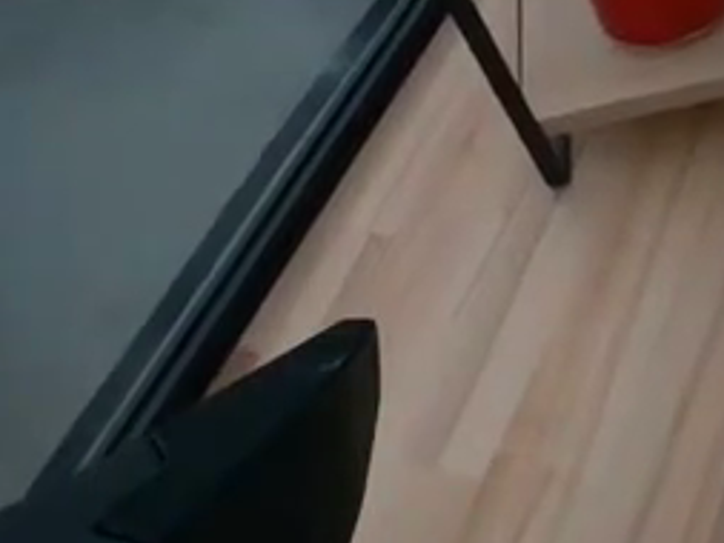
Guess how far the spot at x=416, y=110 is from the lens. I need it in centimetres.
Roughly 52.5 centimetres from the viewpoint.

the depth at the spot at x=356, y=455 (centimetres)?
Roughly 10.1 centimetres.

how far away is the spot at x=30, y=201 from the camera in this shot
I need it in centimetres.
234.1 centimetres or so.

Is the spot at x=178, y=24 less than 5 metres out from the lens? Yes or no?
yes

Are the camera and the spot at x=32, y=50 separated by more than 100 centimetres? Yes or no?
yes

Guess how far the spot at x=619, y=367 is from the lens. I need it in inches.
I'd say 14.6 inches.

